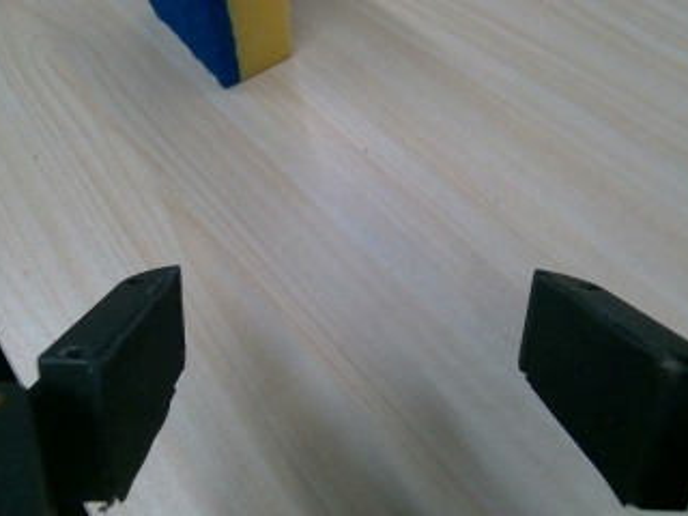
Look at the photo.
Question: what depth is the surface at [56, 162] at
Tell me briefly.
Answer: Roughly 16.9cm.

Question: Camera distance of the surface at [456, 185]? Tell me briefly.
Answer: 16.8cm or so.

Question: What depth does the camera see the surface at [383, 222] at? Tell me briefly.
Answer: Approximately 16.1cm.

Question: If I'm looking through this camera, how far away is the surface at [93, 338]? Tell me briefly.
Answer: 6.5cm from the camera.

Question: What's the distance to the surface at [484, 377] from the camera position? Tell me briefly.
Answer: I'd say 13.9cm.

